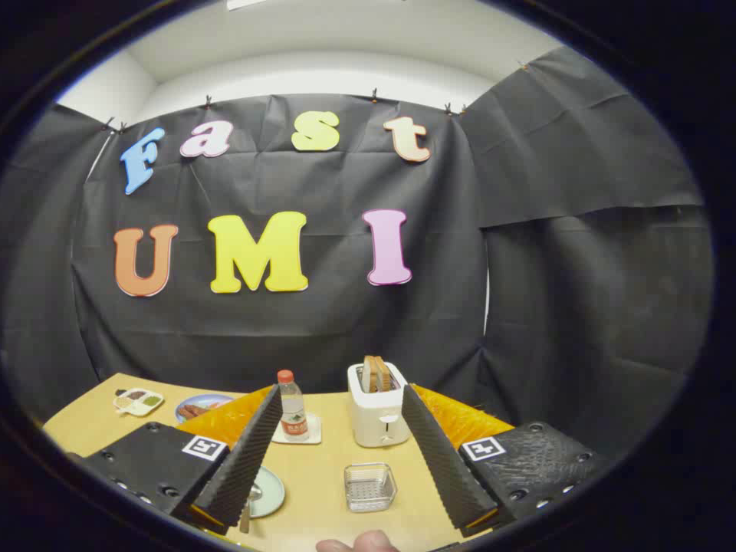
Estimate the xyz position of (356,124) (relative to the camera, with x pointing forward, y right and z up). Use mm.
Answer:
(907, -35, 781)

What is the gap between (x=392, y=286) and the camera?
89.3 cm

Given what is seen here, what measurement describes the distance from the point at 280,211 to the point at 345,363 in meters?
0.668

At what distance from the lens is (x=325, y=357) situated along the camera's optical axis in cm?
81.9

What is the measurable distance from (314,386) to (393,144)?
118.9 centimetres

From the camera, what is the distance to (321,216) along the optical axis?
0.858 meters

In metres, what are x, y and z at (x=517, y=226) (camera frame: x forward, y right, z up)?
(0.763, 0.551, 0.207)

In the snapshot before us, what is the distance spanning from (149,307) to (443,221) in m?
1.210

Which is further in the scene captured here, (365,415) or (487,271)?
(487,271)

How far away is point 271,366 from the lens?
0.766 metres

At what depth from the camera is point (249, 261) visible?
77.9cm

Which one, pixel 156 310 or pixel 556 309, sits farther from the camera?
pixel 156 310

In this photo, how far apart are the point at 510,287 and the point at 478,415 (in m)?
0.847

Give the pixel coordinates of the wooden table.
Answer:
(323, 479)

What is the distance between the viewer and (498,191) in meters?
0.831

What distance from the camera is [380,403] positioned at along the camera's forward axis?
39.5 cm

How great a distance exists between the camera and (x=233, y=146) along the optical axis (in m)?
0.751

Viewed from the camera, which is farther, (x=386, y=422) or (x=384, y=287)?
(x=384, y=287)
